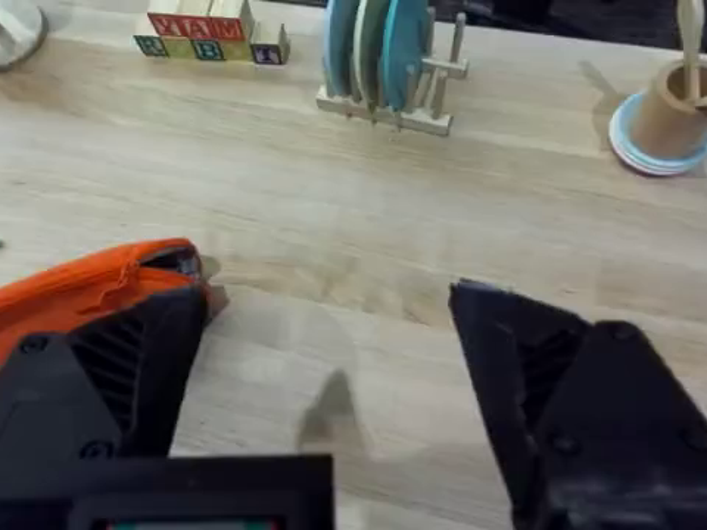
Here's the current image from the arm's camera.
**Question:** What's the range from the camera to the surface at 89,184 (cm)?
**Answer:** 49.6 cm.

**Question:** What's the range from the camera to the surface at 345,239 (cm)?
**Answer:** 46.8 cm.

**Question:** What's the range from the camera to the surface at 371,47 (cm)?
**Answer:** 43.3 cm.

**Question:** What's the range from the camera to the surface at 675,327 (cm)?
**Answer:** 43.2 cm.

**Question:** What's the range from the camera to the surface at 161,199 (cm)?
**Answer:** 48.8 cm.

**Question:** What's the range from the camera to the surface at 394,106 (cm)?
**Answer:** 47.2 cm.

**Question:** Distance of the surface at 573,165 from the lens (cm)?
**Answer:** 48.5 cm.

